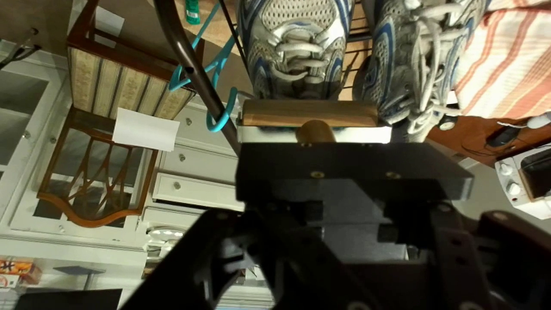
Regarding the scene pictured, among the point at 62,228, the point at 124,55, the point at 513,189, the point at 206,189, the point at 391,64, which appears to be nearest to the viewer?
the point at 391,64

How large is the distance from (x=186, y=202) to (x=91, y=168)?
0.495 metres

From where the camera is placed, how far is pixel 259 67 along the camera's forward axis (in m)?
0.295

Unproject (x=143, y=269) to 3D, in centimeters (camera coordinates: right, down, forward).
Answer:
(-67.8, 57.4, 159.2)

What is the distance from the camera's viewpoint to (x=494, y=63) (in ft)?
1.134

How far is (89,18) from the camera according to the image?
1323 millimetres

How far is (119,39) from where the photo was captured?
159.6cm

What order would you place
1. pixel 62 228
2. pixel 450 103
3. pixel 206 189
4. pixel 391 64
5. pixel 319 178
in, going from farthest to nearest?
pixel 206 189, pixel 62 228, pixel 450 103, pixel 391 64, pixel 319 178

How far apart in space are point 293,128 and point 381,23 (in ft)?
0.429

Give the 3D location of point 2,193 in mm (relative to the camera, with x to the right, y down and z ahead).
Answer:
(-1236, 167, 1421)

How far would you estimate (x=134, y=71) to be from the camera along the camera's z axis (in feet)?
4.222

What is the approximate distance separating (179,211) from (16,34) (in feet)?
4.179

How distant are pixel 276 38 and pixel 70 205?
156.4cm

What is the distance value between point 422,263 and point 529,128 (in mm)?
1213

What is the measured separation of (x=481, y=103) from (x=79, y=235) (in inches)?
64.83

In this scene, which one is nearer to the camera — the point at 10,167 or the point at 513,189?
the point at 513,189

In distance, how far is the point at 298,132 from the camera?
206 millimetres

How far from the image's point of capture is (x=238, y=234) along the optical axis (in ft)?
0.376

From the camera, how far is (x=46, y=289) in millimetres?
1631

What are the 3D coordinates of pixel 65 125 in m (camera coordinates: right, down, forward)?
(-1.023, -0.150, 1.524)

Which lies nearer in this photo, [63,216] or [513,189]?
[513,189]

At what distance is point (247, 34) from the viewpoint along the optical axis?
271mm

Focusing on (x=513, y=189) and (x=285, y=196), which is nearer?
(x=285, y=196)
